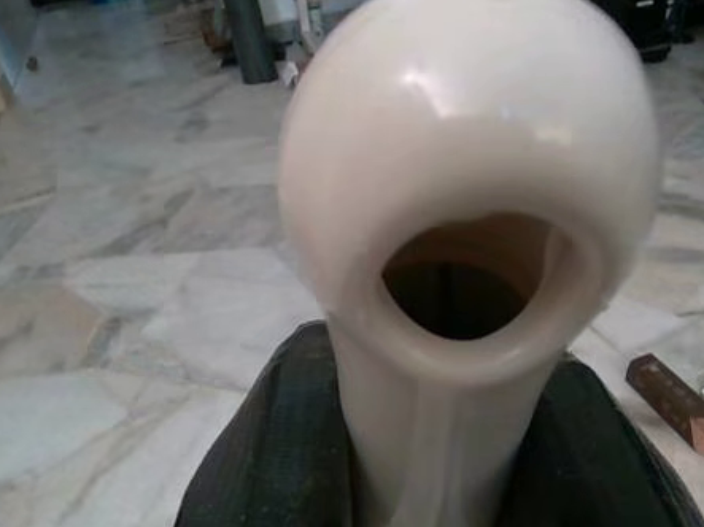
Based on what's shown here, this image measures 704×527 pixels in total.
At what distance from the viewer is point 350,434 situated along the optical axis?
0.069 meters

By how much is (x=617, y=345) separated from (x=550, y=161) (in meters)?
1.096

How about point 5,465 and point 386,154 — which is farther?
point 5,465

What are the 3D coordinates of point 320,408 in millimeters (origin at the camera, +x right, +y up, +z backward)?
(-3, -16, -70)

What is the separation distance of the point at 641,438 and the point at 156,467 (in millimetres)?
1037

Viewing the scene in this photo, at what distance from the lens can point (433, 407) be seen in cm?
6.1

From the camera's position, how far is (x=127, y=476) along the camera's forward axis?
1.003 metres

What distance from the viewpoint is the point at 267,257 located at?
1.409 m

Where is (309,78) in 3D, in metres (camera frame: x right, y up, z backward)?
(-0.004, 0.020, -0.070)

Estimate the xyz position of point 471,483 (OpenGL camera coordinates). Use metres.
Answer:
(0.013, -0.024, -0.069)

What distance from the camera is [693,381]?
0.973m

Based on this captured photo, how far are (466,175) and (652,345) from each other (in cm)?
111.1

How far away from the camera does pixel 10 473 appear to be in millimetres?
1045

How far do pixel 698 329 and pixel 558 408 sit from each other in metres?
1.141

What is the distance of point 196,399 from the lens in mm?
1109

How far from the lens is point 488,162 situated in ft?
0.201

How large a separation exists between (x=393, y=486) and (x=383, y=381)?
0.017 metres

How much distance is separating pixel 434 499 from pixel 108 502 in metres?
1.033

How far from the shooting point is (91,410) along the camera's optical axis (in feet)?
3.698
